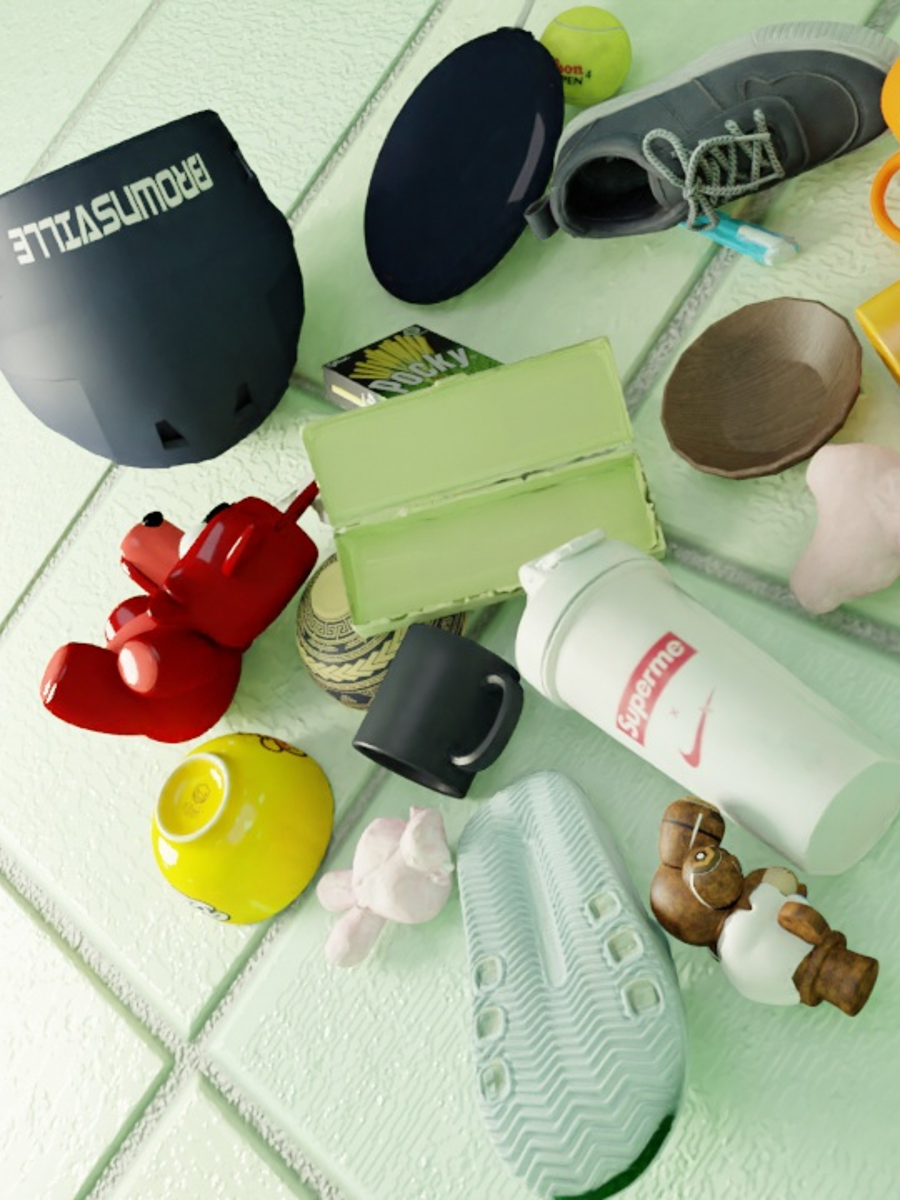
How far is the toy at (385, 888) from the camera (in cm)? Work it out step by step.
Edges: (317, 899), (444, 821)
Real size: about 8.4 cm
Apparent size = sqrt((444 - 317)^2 + (899 - 821)^2) = 149 px
Focal length: about 1530 px
Distance = focal length * real size / apparent size = 1530 * 8.4 / 149 = 86.3 cm
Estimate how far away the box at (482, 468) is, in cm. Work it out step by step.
Edges: (323, 514), (632, 426)
Real size: about 18.6 cm
Apparent size = sqrt((632 - 323)^2 + (514 - 426)^2) = 321 px
Distance = focal length * real size / apparent size = 1530 * 18.6 / 321 = 88.7 cm
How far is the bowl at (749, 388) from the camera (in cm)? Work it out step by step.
Edges: (663, 389), (861, 389)
Real size: about 11.2 cm
Apparent size = 861 - 663 = 198 px
Distance = focal length * real size / apparent size = 1530 * 11.2 / 198 = 86.5 cm
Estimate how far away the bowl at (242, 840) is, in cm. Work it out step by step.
Edges: (242, 732), (242, 924)
Real size: about 11.7 cm
Apparent size = 924 - 732 = 192 px
Distance = focal length * real size / apparent size = 1530 * 11.7 / 192 = 93.2 cm
